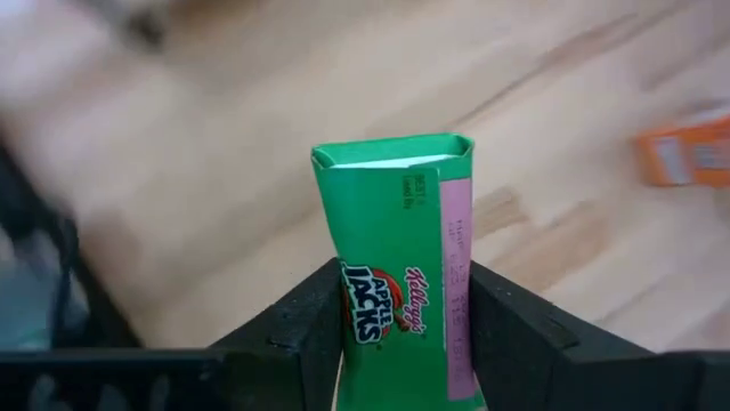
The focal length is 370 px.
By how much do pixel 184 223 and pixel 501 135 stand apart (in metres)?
0.235

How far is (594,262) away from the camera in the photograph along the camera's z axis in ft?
0.937

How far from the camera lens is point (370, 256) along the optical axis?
0.084 m

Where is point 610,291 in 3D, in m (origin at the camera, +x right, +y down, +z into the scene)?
(0.191, 0.065, 0.288)

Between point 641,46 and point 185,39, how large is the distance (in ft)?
1.111

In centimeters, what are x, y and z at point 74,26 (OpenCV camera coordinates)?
(-19.2, -11.9, 23.9)

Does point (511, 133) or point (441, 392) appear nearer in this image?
point (441, 392)

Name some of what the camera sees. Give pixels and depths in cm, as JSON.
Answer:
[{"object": "small green cardboard cereal box", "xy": [402, 268], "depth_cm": 8.4}]

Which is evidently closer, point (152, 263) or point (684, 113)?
point (152, 263)

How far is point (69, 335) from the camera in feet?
0.729

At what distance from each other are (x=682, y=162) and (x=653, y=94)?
2.88 inches

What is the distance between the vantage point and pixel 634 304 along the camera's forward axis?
0.290 meters

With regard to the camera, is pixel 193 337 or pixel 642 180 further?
pixel 642 180

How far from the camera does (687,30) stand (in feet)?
0.944

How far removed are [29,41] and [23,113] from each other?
4.6 cm

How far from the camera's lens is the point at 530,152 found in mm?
277

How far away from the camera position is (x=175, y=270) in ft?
0.828

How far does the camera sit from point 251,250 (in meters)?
0.258
